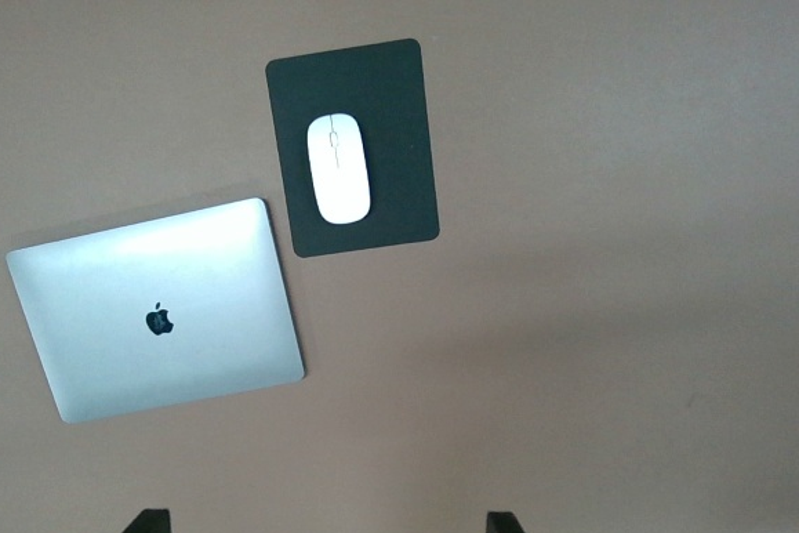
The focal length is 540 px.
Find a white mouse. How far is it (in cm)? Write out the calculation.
Position in the image: (340, 169)
Edges: (330, 115), (347, 224)
Size in pixels = sqrt((347 - 330)^2 + (224 - 115)^2) = 110 px
Real size: about 11.4 cm
Depth = focal length * real size / size in pixels = 540 * 11.4 / 110 = 56.0 cm
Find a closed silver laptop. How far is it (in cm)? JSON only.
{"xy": [158, 323], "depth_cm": 61.7}
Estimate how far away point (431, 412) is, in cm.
64.4
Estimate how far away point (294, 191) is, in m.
0.589
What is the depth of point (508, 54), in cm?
55.5
